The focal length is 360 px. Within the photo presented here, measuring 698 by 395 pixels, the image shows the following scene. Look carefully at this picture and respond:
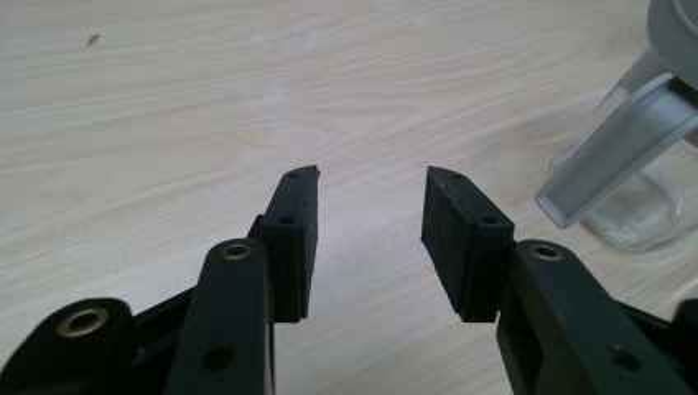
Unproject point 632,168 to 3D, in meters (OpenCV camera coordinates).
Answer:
(0.111, -0.011, 0.139)

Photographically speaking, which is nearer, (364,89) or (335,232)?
(335,232)

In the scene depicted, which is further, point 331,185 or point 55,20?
point 55,20

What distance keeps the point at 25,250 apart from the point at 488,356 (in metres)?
0.21

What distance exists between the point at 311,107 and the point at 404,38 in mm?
120

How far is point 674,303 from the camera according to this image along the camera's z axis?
0.18 meters

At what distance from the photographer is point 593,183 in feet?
0.50

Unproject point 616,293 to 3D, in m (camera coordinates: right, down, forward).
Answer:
(0.135, 0.049, 0.180)

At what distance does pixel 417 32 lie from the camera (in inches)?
12.09

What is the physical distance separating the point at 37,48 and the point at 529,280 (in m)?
0.33

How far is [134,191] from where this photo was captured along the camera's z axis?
18.6cm

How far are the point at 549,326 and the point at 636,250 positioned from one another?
18.1 centimetres

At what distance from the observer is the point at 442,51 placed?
294mm

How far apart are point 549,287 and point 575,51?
0.34 metres

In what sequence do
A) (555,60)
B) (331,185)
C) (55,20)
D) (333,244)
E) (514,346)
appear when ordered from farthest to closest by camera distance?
(555,60) → (55,20) → (331,185) → (333,244) → (514,346)

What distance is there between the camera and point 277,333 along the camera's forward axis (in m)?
0.15

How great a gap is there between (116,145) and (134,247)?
71 millimetres

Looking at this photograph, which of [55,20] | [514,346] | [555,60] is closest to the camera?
[514,346]

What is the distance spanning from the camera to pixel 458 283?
87mm

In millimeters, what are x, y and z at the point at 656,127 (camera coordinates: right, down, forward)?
(112, -26, 130)

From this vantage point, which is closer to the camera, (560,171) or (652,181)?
(560,171)

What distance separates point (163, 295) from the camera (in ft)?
0.51

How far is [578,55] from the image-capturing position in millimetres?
315
